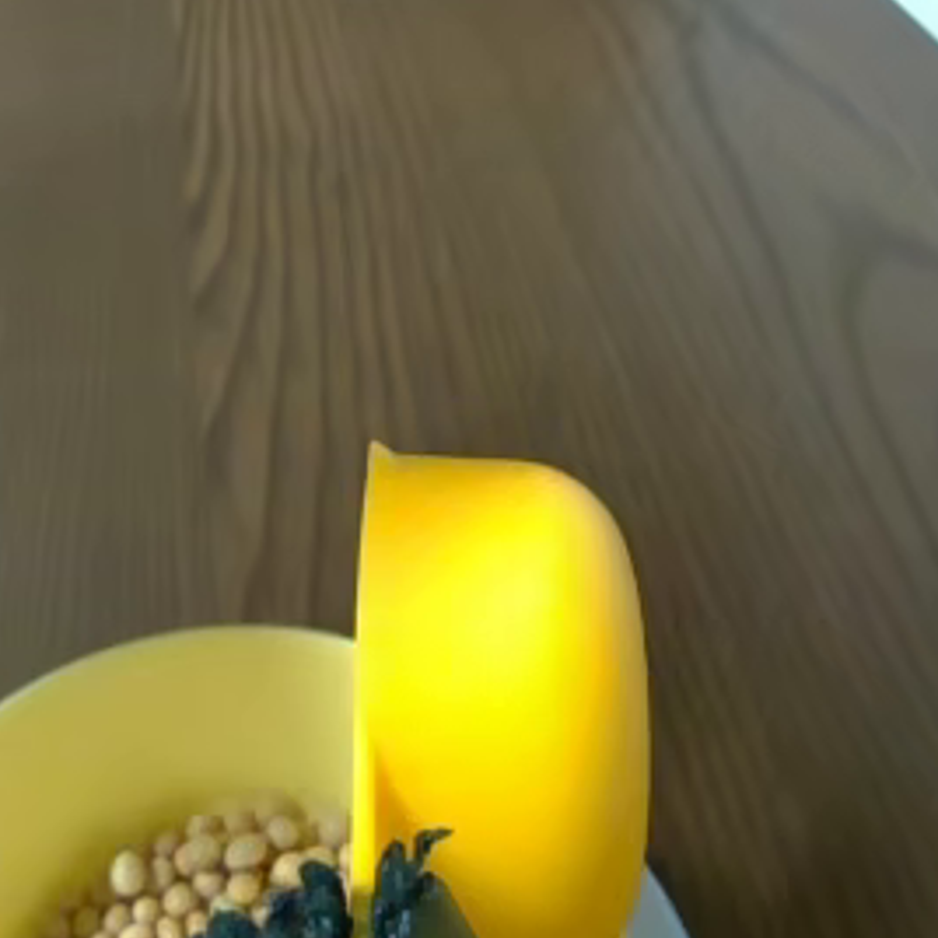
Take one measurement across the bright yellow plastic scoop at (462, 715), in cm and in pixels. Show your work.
Real size ≈ 2.9 cm
Edges: (358, 713), (645, 720)
Size in pixels = sqrt((645 - 358)^2 + (720 - 713)^2) = 287 px
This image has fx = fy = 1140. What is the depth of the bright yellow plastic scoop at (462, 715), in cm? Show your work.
Distance = focal length * real size / size in pixels = 1140 * 2.9 / 287 = 11.5 cm
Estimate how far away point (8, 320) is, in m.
0.41
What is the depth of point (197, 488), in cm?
34.7
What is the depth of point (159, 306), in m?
0.41
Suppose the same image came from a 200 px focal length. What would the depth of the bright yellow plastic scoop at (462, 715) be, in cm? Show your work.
Distance = focal length * real size / size in pixels = 200 * 2.9 / 287 = 2.0 cm
